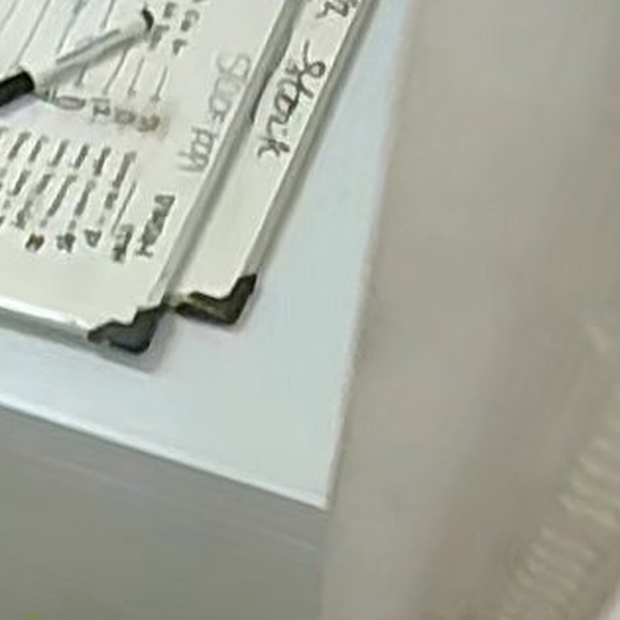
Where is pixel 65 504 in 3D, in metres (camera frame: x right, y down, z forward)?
(-0.294, 0.235, 1.405)

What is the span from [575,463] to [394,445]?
0.061m

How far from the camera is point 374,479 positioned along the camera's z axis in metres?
0.292

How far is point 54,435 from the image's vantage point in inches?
56.25

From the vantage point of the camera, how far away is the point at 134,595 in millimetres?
1357

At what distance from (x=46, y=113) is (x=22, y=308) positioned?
168 mm

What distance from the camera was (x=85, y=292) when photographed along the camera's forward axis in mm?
793

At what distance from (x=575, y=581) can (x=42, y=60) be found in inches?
29.12

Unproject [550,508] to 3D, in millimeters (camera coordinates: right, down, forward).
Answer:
(48, 40, 234)

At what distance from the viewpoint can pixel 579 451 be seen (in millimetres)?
217

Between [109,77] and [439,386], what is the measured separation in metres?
0.693

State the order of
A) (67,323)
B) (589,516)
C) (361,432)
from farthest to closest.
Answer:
(67,323)
(361,432)
(589,516)

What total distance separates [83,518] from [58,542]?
0.137 ft

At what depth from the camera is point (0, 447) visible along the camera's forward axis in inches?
57.04

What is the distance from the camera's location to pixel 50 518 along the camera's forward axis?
140.8cm

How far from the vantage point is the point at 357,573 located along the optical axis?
1.098 feet

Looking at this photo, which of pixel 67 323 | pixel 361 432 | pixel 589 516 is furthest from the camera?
pixel 67 323

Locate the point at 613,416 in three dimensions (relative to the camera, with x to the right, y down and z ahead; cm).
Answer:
(5.3, 1.9, 20.6)

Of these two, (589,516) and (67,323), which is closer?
(589,516)

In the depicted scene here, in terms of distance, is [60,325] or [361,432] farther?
[60,325]

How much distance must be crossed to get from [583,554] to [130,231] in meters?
0.616

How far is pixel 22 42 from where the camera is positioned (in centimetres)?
91.4

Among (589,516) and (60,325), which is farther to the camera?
(60,325)
